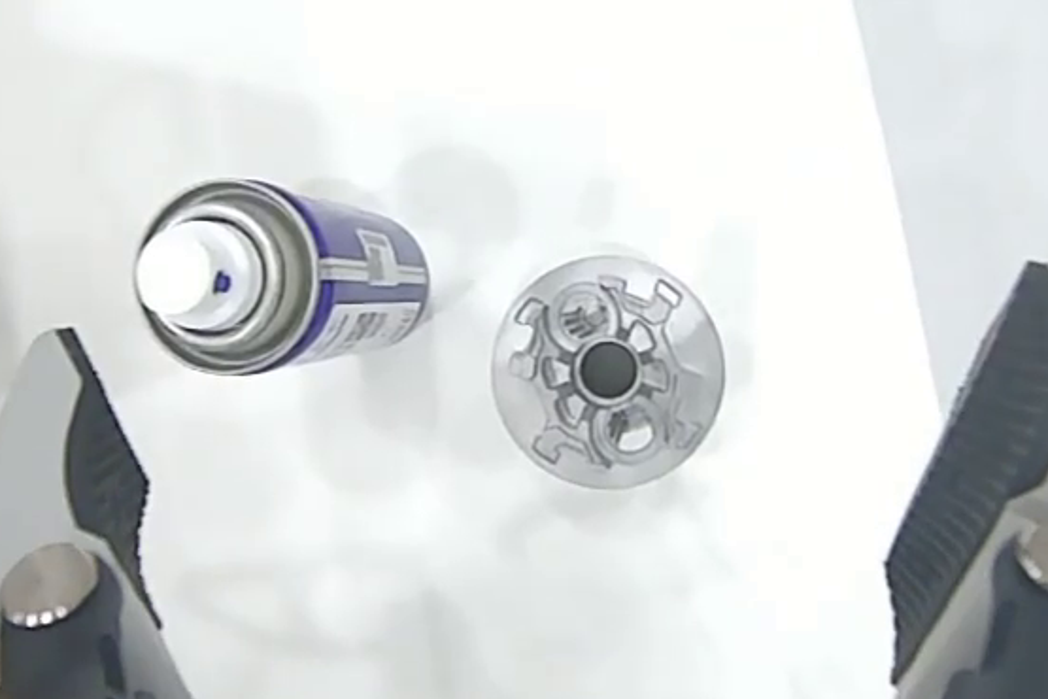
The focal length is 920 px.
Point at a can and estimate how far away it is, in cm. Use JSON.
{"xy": [250, 276], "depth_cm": 19.3}
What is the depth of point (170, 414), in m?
0.305
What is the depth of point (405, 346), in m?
0.296
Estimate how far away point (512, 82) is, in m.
0.290
